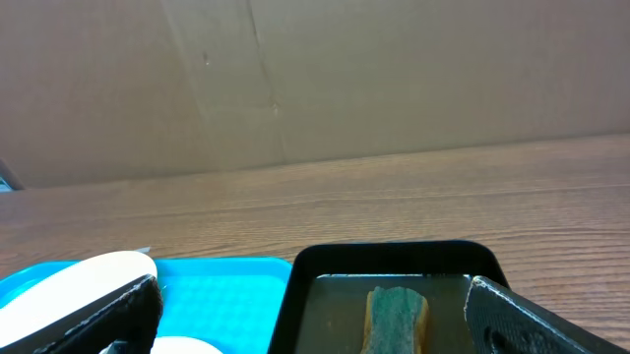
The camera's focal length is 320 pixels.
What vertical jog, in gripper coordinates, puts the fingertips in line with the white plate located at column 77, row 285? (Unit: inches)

down 7.9

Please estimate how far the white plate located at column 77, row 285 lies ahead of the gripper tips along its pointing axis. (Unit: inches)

8.2

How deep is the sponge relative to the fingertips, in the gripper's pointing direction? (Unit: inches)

4.9

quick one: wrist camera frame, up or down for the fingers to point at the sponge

down

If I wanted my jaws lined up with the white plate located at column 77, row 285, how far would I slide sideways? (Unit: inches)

left 10.9

